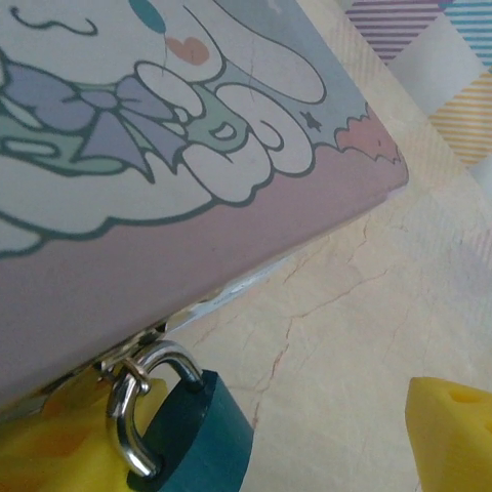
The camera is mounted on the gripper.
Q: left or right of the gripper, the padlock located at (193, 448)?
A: Left.
